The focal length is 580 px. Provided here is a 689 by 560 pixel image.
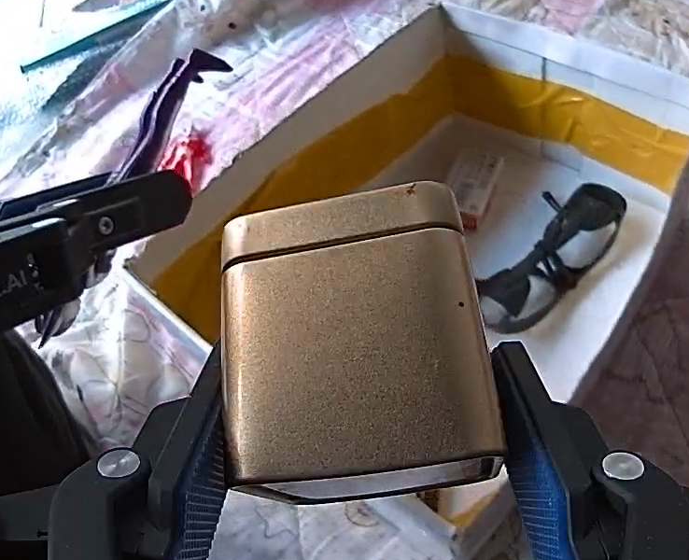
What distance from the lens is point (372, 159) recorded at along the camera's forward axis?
1.419 feet

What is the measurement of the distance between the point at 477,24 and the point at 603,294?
0.218 meters

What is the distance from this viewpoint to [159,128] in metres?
0.186

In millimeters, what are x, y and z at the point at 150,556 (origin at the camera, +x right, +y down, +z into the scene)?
(-27, 39, 70)

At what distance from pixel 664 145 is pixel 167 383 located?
15.29 inches

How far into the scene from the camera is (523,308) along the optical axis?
1.174 feet

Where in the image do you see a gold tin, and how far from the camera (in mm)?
(358, 342), 97 mm

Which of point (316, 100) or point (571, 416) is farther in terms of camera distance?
point (316, 100)

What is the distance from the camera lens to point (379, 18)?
62.9 centimetres

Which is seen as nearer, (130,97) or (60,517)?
(60,517)

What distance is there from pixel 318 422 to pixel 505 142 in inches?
16.24

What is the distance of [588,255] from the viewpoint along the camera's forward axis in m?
0.375

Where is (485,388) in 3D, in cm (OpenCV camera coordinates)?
(2.3, 1.8, 9.1)

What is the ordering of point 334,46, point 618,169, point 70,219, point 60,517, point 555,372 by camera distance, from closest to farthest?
1. point 60,517
2. point 70,219
3. point 555,372
4. point 618,169
5. point 334,46

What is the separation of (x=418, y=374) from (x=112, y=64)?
668 millimetres

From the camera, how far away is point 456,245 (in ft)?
0.333

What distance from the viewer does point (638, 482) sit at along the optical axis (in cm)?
7.5

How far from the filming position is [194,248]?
13.41 inches
